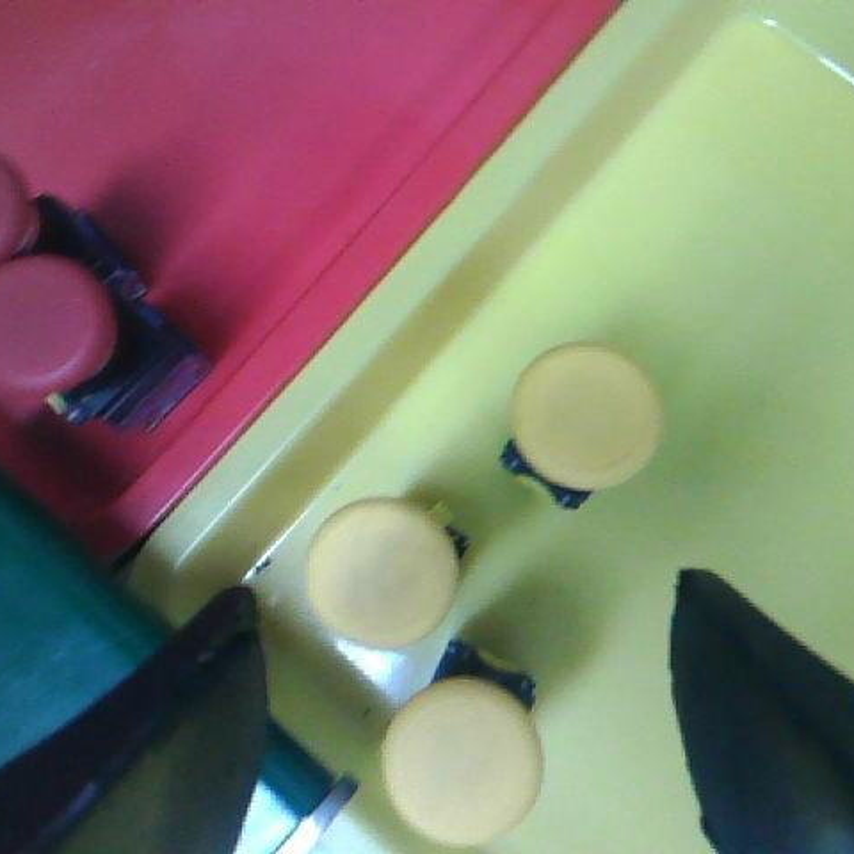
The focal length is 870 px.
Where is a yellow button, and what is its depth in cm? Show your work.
Position in the image: (461, 755)
Edge pixels: (393, 804), (531, 721)
Size in pixels = sqrt((531 - 393)**2 + (804 - 721)**2) = 161 px
Real size ~ 3.8 cm
Distance from the camera = focal length * real size / size in pixels = 870 * 3.8 / 161 = 20.5 cm
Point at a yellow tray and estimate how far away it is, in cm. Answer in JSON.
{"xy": [771, 196], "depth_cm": 30.5}
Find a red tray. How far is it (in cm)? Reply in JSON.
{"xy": [264, 146], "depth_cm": 31.4}
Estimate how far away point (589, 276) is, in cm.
30.2
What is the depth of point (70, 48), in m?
0.32
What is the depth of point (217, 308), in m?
0.30
